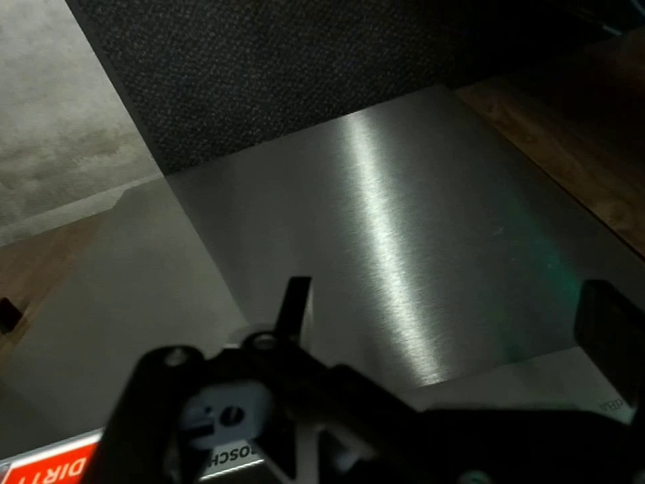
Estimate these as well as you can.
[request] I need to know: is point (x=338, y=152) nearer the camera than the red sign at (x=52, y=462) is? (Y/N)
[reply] N
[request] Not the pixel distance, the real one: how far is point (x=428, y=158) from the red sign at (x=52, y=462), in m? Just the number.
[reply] 0.482
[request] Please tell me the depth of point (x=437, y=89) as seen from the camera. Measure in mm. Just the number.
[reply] 812
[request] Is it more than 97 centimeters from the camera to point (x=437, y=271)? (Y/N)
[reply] N
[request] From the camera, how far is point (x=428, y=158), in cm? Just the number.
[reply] 60.3
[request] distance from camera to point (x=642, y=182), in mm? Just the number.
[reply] 443
